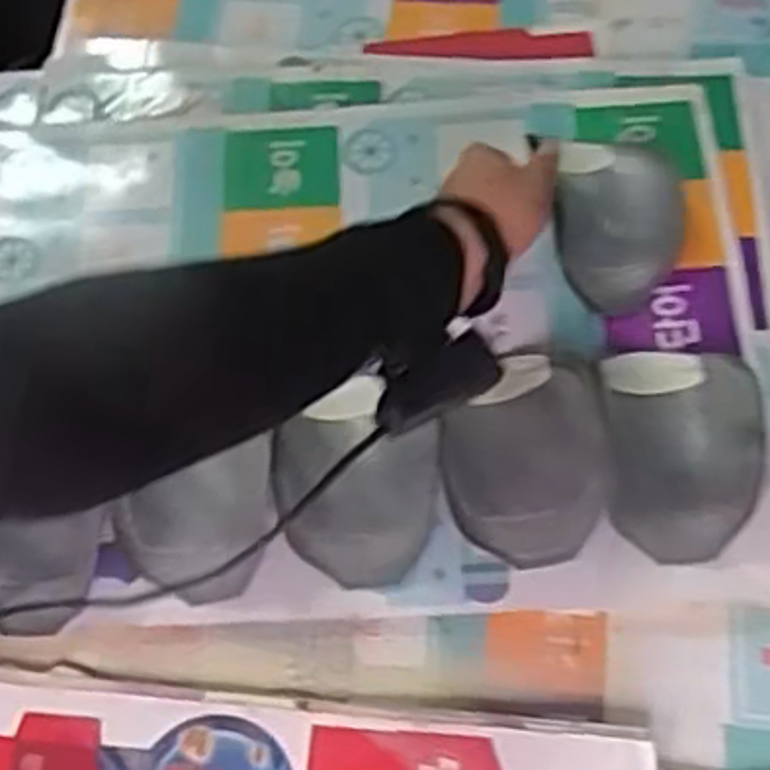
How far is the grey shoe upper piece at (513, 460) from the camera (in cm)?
70.5
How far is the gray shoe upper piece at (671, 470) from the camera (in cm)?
69.3
